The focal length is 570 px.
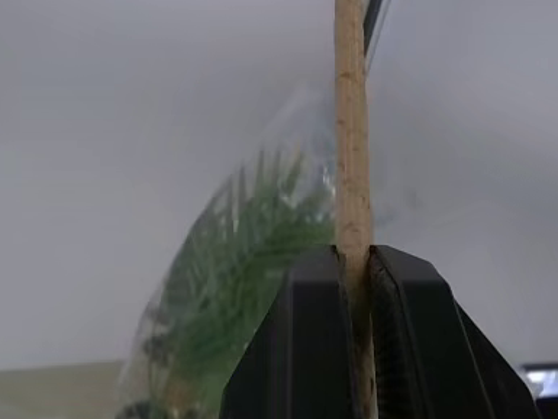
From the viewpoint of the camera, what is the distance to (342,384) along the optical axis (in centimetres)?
6.1

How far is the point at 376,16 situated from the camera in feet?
2.486

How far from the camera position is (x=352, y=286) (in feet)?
0.299

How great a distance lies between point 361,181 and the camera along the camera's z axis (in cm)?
9.9

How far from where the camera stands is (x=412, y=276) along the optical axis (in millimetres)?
78

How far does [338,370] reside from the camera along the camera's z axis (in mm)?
62

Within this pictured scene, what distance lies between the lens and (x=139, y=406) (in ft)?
1.402

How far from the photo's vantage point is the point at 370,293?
0.290 ft

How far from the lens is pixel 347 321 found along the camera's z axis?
0.227 feet
